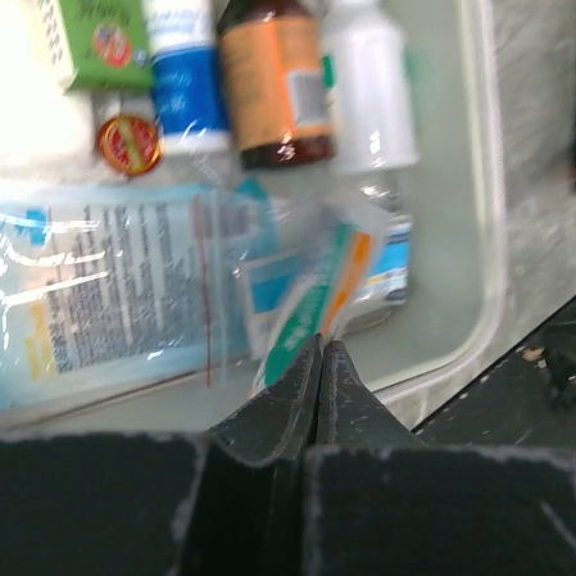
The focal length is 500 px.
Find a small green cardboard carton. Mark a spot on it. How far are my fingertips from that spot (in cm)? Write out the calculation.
Where the fingertips would meet: at (327, 349), depth ≈ 14.9 cm
Small green cardboard carton: at (94, 22), depth ≈ 18.4 cm
Ahead = object depth - fingertip depth = 18.4 - 14.9 = 3.5 cm
Right of the fingertips ≈ -8.8 cm
Down from the fingertips ≈ -11.6 cm
Distance = sqrt(ahead^2 + right^2 + down^2) = sqrt(3.5^2 + (-8.8)^2 + (-11.6)^2) = 15.0 cm
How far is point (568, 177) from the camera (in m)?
0.37
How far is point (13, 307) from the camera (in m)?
0.20
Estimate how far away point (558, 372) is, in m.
0.38
